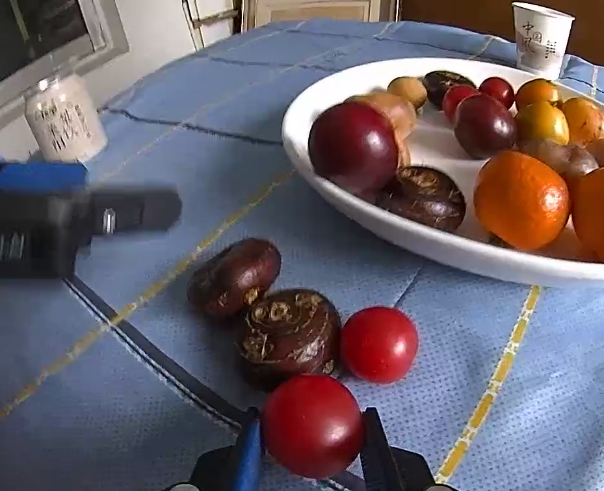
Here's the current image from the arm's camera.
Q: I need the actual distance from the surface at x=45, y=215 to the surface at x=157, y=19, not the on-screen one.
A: ~151.2 centimeters
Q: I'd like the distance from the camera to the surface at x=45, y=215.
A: Roughly 9.2 centimeters from the viewpoint.
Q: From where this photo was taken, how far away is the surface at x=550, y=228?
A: 14.2 centimeters or so.
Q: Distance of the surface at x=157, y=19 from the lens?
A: I'd estimate 125.4 centimeters.
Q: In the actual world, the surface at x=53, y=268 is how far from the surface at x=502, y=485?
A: Looks like 15.1 centimeters.
